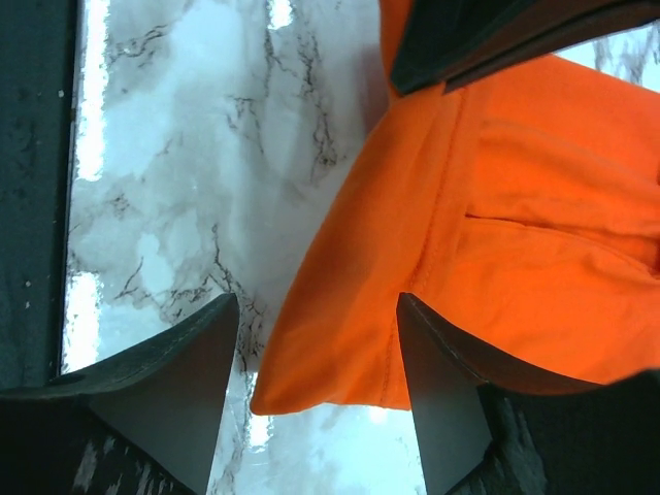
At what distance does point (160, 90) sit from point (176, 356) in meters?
0.14

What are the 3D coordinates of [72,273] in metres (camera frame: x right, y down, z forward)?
(-0.113, 0.010, 0.173)

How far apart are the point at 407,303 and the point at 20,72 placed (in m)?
0.18

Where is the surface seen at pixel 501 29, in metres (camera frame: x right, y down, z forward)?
(0.044, -0.057, 0.104)

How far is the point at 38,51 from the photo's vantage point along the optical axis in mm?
164

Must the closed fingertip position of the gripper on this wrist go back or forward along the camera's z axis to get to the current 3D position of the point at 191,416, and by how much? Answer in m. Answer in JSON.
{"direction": "back", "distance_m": 0.047}

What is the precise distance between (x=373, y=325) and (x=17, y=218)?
163 mm

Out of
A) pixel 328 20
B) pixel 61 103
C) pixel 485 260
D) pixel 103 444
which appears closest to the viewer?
pixel 103 444

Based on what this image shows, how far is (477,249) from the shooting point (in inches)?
8.99

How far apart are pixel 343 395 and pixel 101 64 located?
190 millimetres

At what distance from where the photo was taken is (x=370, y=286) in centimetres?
17.8

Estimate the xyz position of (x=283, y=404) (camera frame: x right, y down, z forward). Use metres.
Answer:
(-0.023, 0.070, 0.183)

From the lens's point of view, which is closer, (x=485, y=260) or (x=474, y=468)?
(x=474, y=468)

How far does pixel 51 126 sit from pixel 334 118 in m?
0.13

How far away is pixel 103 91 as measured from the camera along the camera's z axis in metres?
0.17

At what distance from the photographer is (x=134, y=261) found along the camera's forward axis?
0.595ft

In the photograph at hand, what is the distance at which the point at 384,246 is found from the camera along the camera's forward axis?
0.16 meters

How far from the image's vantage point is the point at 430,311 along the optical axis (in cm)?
12.4

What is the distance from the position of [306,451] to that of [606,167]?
9.75 inches

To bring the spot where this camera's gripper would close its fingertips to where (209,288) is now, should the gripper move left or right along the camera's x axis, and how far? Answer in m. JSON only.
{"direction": "left", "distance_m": 0.053}

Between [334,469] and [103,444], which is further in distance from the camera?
[334,469]

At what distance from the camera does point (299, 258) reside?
20.7 centimetres

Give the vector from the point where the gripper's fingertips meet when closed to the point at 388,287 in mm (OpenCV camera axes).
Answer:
(33, -1, 48)

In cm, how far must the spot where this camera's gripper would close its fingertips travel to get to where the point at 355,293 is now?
2.4

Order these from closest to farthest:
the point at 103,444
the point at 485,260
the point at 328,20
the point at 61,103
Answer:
the point at 103,444 → the point at 61,103 → the point at 328,20 → the point at 485,260

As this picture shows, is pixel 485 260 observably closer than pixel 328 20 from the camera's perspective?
No

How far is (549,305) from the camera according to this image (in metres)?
0.26
